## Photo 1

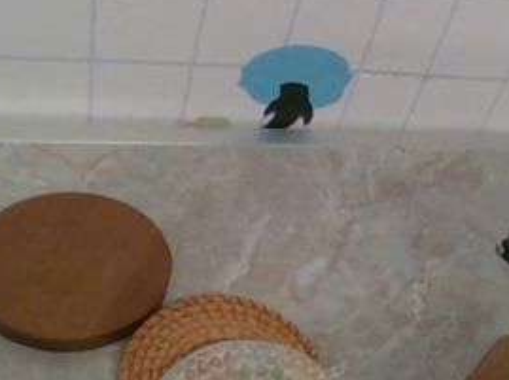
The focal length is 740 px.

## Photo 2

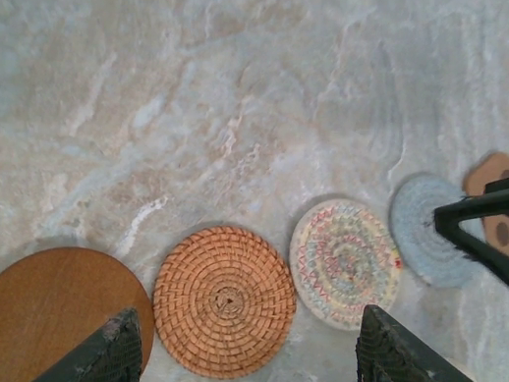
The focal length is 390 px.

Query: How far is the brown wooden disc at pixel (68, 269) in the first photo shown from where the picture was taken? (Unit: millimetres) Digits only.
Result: 416
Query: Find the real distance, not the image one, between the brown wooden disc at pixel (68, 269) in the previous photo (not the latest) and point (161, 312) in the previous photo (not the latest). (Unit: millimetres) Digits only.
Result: 56
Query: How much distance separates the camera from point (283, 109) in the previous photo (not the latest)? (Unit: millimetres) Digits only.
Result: 596
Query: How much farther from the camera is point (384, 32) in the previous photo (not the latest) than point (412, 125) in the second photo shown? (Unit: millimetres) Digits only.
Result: 173
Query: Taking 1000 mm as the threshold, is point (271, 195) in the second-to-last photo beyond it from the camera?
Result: Nope
